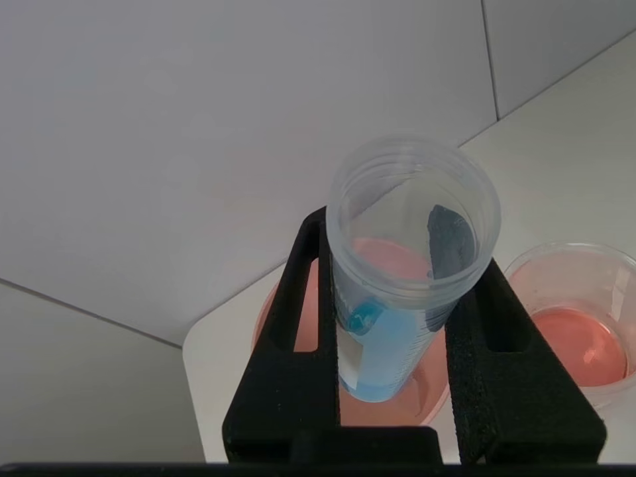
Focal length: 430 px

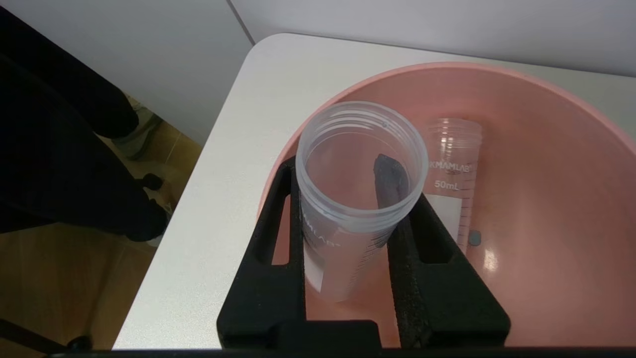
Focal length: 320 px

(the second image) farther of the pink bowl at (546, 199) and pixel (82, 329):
Pixel (82, 329)
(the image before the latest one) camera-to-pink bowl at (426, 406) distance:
287 millimetres
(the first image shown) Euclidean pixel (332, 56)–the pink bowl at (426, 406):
247 millimetres
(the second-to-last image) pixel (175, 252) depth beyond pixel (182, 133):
76 millimetres
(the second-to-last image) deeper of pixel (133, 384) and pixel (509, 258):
Pixel (133, 384)
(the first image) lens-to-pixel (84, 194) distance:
292 millimetres
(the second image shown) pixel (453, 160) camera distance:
152 millimetres
